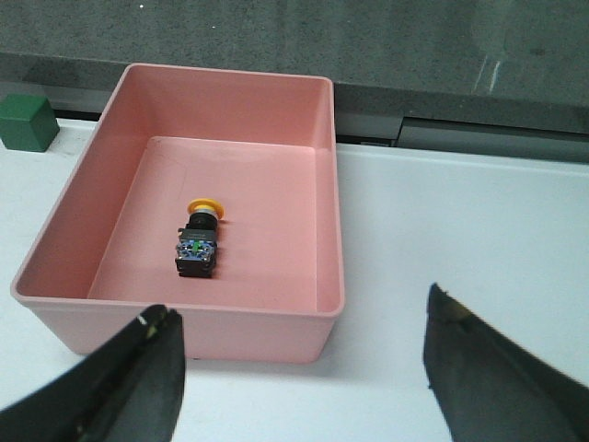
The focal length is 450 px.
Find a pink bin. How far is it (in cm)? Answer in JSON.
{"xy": [244, 140], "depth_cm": 59.5}
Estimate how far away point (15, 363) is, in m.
0.387
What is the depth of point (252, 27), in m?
0.628
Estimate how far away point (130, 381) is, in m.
0.085
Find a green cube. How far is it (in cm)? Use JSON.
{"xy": [29, 128], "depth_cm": 53.6}
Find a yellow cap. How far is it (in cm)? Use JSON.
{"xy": [201, 203], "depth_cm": 47.4}
